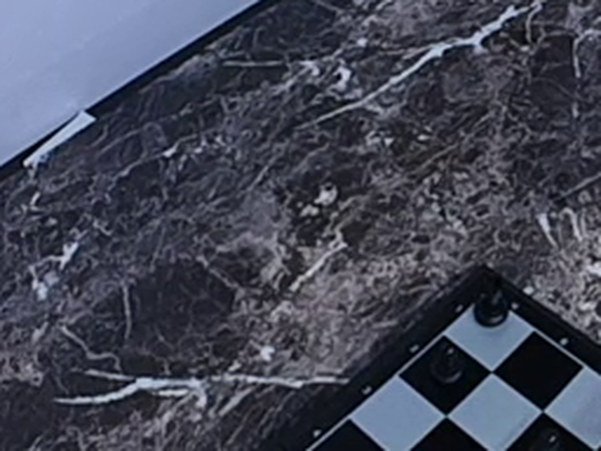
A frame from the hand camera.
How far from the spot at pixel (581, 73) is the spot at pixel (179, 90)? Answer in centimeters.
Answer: Somewhere around 27.7cm.
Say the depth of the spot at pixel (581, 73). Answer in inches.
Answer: Depth: 20.3in.
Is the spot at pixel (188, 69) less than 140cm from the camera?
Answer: Yep.
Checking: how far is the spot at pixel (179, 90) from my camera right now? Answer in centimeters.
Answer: The depth is 55.3cm.
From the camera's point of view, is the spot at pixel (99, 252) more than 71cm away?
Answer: Nope.
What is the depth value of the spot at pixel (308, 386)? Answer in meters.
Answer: Looks like 0.402m.
